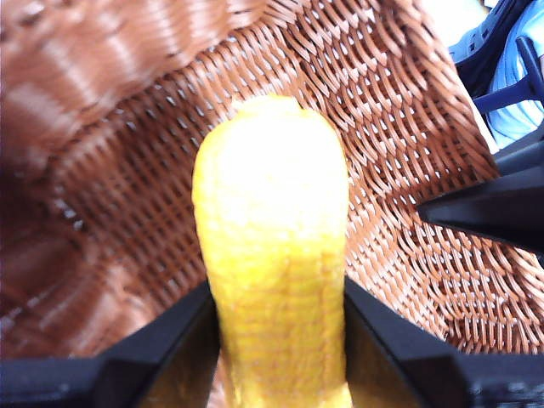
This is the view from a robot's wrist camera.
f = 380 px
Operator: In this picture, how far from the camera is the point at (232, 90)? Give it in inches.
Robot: The point at (232, 90) is at a depth of 8.2 in.
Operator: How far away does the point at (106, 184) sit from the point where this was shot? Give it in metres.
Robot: The estimated depth of the point at (106, 184) from the camera is 0.200 m.
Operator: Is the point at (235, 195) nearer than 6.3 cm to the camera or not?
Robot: No
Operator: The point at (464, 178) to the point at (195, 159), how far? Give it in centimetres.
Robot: Straight-line distance, the point at (464, 178) to the point at (195, 159): 14.4 cm.
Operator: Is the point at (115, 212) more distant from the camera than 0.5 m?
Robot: No
